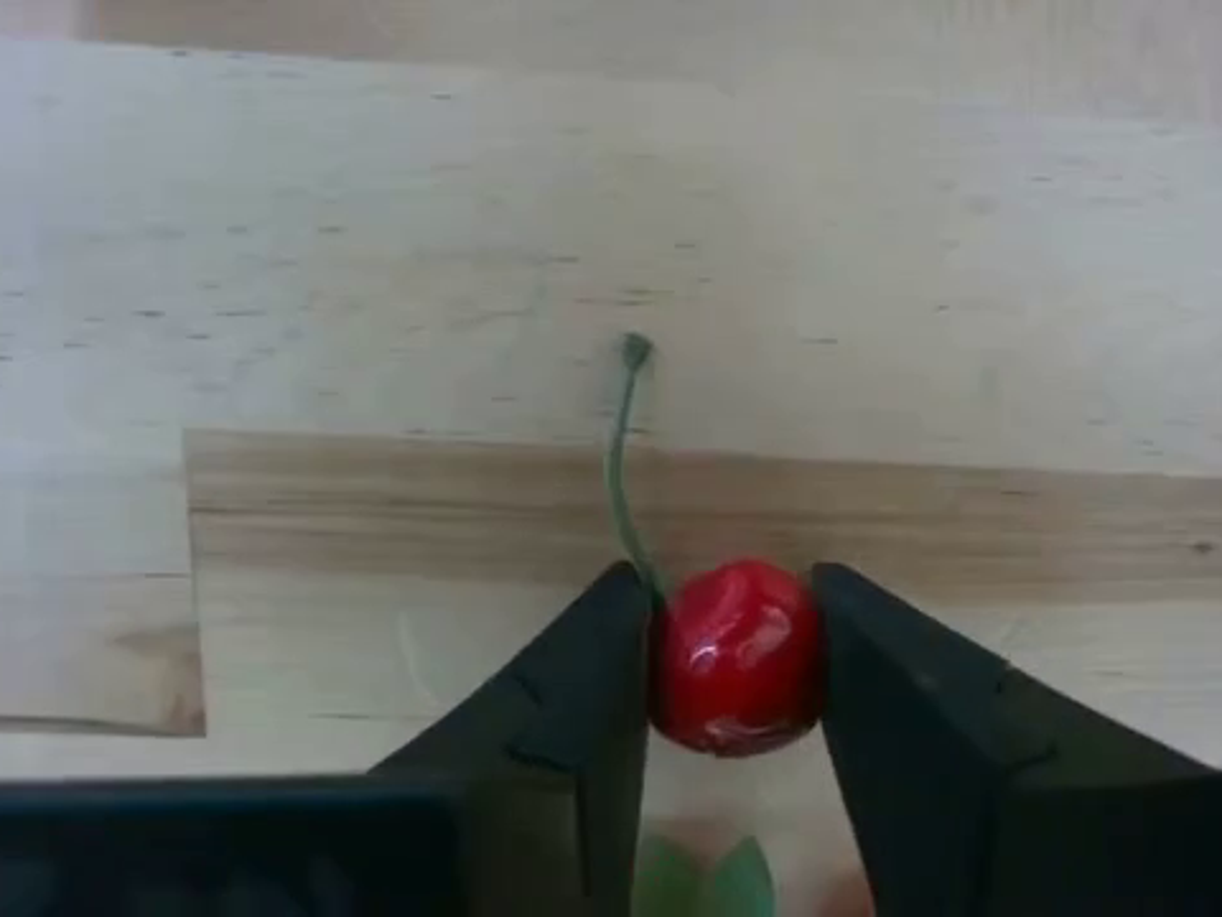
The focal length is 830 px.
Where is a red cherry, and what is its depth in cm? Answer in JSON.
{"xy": [739, 625], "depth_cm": 9.5}
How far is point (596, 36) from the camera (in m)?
0.095
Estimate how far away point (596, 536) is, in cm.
10.8
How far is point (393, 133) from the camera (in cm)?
9.6
